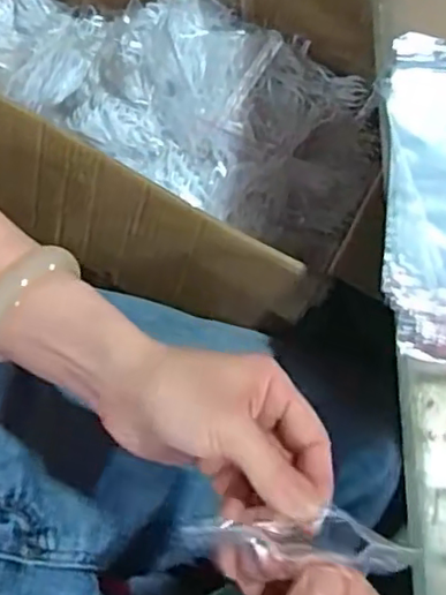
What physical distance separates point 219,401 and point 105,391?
2.28 inches

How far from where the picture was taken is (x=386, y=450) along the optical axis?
54.4cm

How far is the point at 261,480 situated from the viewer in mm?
337

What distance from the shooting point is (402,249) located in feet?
1.38

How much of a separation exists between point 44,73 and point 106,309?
555 millimetres

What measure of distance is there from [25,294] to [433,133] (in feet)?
0.90

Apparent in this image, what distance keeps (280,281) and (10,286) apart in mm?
241

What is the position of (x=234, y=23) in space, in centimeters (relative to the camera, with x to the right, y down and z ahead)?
(1.3, -31.3, 75.0)

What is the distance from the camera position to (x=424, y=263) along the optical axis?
41.6 cm

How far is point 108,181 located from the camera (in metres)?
0.55

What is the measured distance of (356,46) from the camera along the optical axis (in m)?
0.73

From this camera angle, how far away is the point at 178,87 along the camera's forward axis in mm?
736

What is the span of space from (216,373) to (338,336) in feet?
0.75

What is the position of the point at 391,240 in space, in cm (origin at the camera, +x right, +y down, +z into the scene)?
(10.3, -3.7, 42.7)

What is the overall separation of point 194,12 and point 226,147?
0.592 feet

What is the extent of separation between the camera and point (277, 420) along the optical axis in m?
0.36

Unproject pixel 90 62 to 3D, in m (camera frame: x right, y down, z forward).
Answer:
(-0.158, -0.280, 0.786)

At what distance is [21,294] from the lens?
36.2 cm
